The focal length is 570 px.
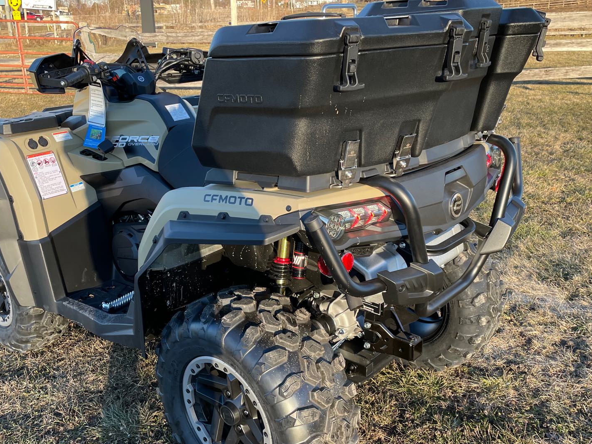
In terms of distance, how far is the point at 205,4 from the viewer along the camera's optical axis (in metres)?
45.2

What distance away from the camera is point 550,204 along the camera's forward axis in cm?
580

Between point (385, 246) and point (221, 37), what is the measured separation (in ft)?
3.13

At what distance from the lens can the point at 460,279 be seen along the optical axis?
7.25 feet

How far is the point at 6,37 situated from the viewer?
13.3 m

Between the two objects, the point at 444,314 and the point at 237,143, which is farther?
the point at 444,314

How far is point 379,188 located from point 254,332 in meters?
0.68

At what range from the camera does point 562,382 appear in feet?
10.1

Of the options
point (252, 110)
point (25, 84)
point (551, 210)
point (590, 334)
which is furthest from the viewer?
point (25, 84)

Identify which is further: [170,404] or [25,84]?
[25,84]

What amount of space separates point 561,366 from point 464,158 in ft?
5.30

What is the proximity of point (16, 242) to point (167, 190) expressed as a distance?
0.85 meters

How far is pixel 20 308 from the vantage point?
10.4ft

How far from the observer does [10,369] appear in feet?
10.6

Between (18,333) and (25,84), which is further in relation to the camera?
(25,84)

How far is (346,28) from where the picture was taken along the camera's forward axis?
5.47 feet

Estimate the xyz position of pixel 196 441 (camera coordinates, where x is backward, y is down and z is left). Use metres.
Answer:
(-2.38, 0.93, 0.42)

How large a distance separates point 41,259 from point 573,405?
284 cm

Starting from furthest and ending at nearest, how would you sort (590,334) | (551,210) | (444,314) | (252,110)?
(551,210) > (590,334) > (444,314) > (252,110)

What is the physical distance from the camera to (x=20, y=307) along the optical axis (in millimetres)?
3166

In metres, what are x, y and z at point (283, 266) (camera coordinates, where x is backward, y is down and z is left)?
(-2.21, 0.17, 0.05)

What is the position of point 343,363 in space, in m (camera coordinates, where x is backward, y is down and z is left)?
(-2.13, 0.53, -0.18)

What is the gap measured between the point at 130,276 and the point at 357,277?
1.64m
